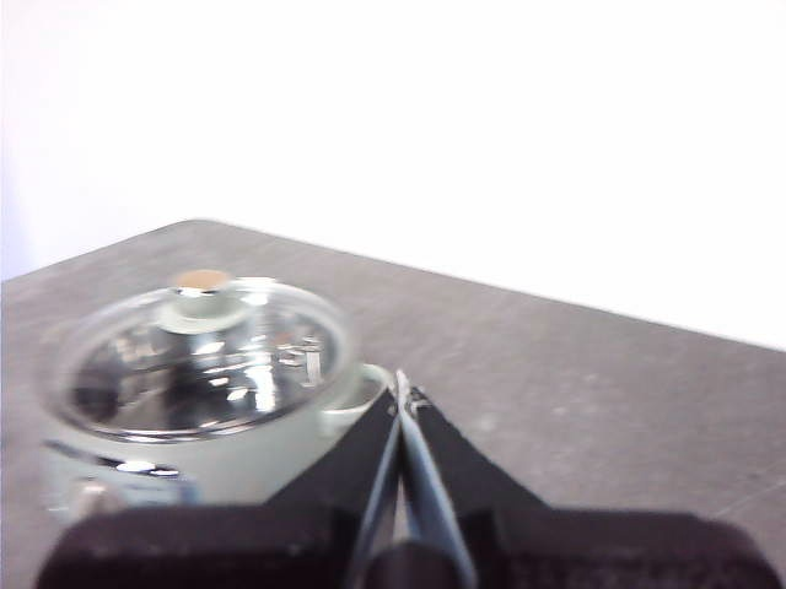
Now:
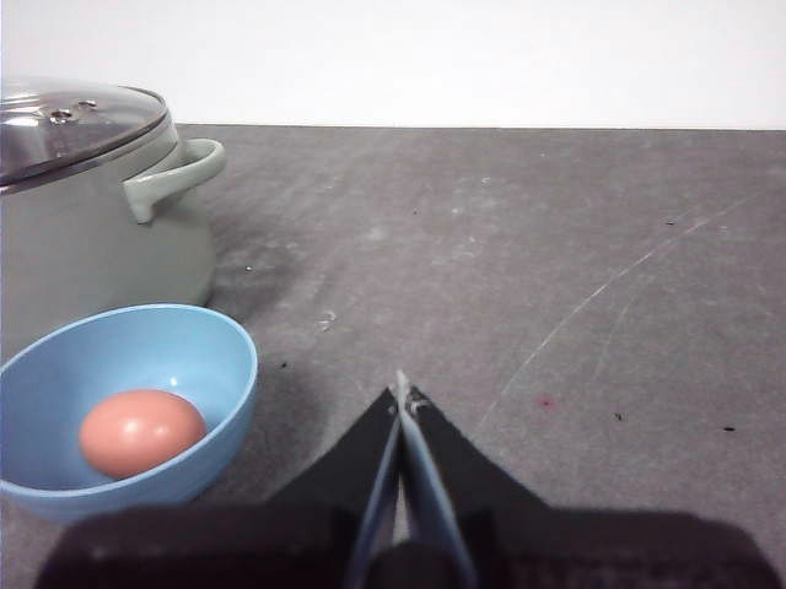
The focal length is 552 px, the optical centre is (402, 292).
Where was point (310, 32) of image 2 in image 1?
[460, 202]
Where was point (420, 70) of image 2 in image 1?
[550, 250]
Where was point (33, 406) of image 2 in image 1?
hidden
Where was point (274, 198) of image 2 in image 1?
[406, 357]
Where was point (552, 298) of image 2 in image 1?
hidden
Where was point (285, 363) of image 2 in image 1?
hidden
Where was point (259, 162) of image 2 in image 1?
[397, 310]
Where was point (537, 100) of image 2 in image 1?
[655, 297]
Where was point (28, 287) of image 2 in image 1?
[244, 485]
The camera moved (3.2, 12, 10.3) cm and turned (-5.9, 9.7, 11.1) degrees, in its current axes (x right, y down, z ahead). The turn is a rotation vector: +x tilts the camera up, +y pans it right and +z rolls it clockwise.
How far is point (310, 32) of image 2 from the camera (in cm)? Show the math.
Match in image 1: (460, 202)
Lens distortion: small
Corrected for the turn = (460, 202) rotated by (5.9, -9.7, -11.1) degrees = (343, 142)
Disparity in y = 142 - 32 = 110 px
Pixels from centre = 142 - 292 = -150 px
Depth = (focal length * move down - pixels from centre * move ahead) / disparity = (552 * 12 - (-150) * 10.3) / 110 = (6624 - (-1545)) / 110 = 8169 / 110 = 74.3 cm
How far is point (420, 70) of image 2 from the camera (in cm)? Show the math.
Match in image 1: (550, 250)
Lens distortion: small
Corrected for the turn = (550, 250) rotated by (5.9, -9.7, -11.1) degrees = (439, 176)
Disparity in y = 176 - 70 = 106 px
Pixels from centre = 176 - 292 = -116 px
Depth = (focal length * move down - pixels from centre * move ahead) / disparity = (552 * 12 - (-116) * 10.3) / 106 = (6624 - (-1194.8)) / 106 = 7818.8 / 106 = 73.8 cm
